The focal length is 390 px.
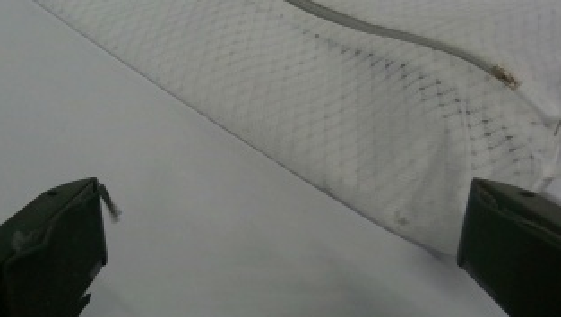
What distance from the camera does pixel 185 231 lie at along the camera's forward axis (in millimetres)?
144

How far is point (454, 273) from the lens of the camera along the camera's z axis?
0.475 feet

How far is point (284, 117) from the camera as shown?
17.1cm

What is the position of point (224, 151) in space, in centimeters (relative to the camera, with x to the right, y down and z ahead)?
(-2.4, -0.3, 16.3)

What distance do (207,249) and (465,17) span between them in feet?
0.566

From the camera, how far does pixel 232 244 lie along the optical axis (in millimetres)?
143

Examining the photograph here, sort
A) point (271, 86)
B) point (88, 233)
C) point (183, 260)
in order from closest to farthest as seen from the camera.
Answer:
1. point (88, 233)
2. point (183, 260)
3. point (271, 86)

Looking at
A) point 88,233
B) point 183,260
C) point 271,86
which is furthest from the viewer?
point 271,86

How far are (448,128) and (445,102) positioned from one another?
0.48 inches

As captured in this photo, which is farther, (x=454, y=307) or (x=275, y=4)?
(x=275, y=4)

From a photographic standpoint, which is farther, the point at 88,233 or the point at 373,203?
the point at 373,203

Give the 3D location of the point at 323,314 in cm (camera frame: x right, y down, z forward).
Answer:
(1.5, 5.4, 13.4)

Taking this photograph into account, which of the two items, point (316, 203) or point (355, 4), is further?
point (355, 4)

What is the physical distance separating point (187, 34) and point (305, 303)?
0.451 feet

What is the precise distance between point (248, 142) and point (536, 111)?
12.4 cm

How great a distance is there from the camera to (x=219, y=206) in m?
0.150

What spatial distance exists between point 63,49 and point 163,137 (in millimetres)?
76

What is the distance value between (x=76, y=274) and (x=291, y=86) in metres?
0.127

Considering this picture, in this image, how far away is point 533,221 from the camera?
7.7 centimetres

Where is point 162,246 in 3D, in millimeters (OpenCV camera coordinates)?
(-44, 33, 140)

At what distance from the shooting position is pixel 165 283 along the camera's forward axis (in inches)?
5.26

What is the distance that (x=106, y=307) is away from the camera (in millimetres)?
128

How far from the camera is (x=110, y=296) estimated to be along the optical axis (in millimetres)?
129
